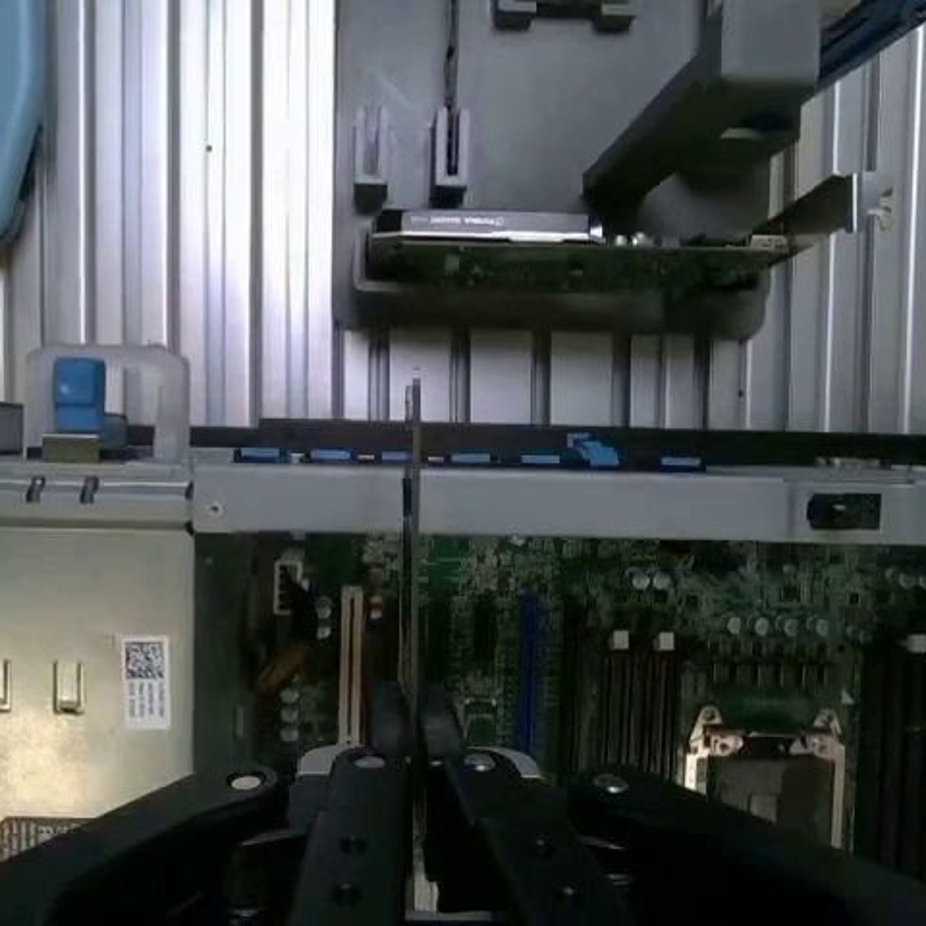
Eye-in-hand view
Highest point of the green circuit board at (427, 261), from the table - 3.1in.
